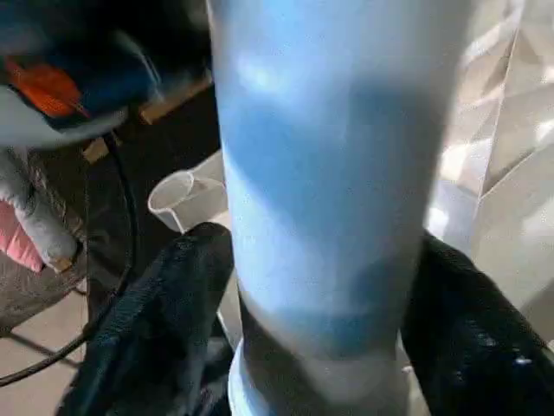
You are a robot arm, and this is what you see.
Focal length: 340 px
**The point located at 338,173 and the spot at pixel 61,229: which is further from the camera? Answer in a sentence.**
Of the point located at 338,173 and the spot at pixel 61,229, the camera is farther from the spot at pixel 61,229.

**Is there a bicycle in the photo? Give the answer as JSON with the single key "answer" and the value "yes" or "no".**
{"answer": "no"}

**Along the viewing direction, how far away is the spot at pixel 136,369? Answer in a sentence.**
Looking through the camera, the spot at pixel 136,369 is about 6.0 centimeters away.

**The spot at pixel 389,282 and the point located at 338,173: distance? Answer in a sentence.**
The 3D distance between the spot at pixel 389,282 and the point located at 338,173 comes to 3.0 centimeters.

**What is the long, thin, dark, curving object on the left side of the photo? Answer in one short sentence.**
It is a black cable.

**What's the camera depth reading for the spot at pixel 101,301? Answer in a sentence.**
In camera coordinates, the spot at pixel 101,301 has a depth of 32.7 centimeters.

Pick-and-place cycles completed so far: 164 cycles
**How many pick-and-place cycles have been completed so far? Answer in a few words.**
164 cycles

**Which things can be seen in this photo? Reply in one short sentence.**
A pale bluish-white cylinder, two black gripper fingers, a white cup-like container, a black cable, something orange and a pink item are in view.

